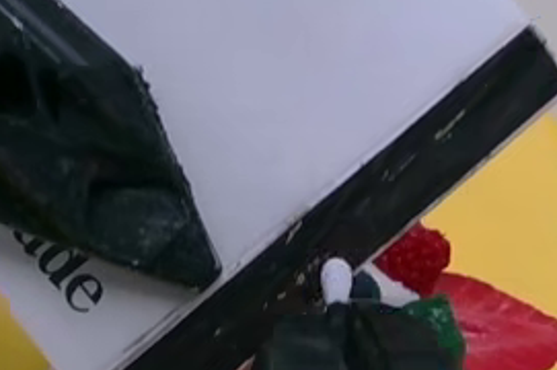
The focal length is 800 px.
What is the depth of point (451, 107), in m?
0.12
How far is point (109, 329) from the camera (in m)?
0.11
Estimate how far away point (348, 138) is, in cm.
11.5
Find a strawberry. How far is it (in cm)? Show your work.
Position in the image: (418, 268)
Edges: (399, 283), (431, 230)
Size in the image = sqrt((431 - 399)**2 + (283 - 230)**2) = 62 px
True size ~ 1.5 cm
Depth = focal length * true size / size in the image = 800 * 1.5 / 62 = 19.4 cm
